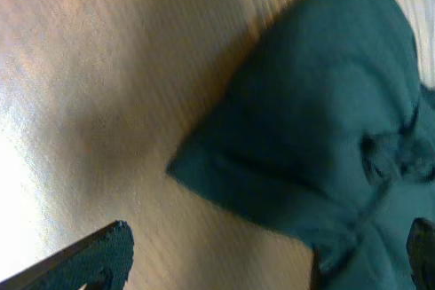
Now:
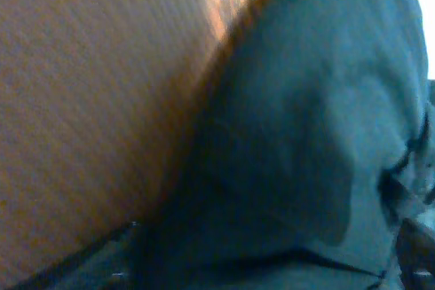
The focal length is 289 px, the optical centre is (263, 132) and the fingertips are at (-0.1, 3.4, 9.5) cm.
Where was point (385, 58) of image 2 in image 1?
[366, 54]
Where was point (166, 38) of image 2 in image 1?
[221, 33]
